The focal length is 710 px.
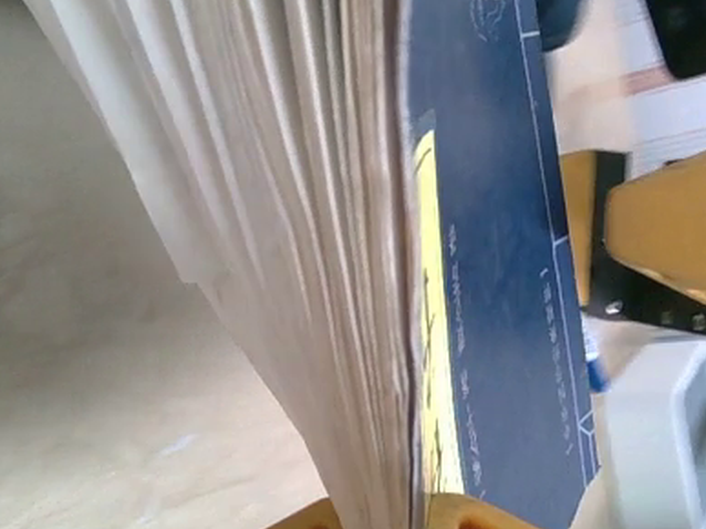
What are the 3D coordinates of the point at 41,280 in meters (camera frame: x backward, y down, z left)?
(-0.190, 0.004, 0.082)

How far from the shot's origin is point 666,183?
0.147m

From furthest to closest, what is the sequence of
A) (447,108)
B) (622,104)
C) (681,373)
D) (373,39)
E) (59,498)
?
(622,104) → (681,373) → (59,498) → (447,108) → (373,39)

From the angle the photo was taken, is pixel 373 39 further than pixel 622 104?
No

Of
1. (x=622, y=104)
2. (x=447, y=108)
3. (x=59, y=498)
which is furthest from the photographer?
(x=622, y=104)

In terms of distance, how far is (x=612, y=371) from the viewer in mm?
576

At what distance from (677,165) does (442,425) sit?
3.39 inches

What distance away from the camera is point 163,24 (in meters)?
0.063

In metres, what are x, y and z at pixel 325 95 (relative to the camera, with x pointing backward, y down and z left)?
(-0.064, -0.015, 0.002)

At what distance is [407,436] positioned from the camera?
6.9 centimetres

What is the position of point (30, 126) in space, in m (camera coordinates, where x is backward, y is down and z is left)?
(-0.193, -0.037, 0.086)

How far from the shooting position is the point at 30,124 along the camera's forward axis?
0.193 metres

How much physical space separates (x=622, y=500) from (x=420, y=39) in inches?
20.83

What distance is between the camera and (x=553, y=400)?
0.159m

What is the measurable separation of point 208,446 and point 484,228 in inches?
5.52

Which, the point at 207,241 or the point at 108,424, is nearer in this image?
the point at 207,241

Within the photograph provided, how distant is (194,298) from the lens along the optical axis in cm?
23.2

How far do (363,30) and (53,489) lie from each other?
16.5 cm

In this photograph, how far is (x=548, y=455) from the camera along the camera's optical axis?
0.153 metres

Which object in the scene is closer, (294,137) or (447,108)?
(294,137)

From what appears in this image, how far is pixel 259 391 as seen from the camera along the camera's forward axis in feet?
0.820
